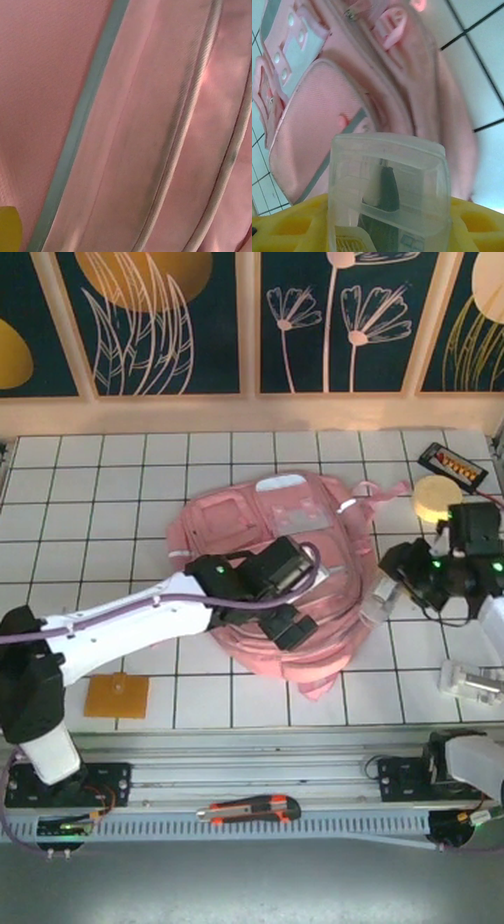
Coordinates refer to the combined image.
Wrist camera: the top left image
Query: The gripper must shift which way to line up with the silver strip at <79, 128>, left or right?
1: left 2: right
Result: 1
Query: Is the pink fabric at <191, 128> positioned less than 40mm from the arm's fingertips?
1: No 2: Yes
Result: 1
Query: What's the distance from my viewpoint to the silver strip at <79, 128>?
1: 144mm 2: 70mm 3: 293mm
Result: 1
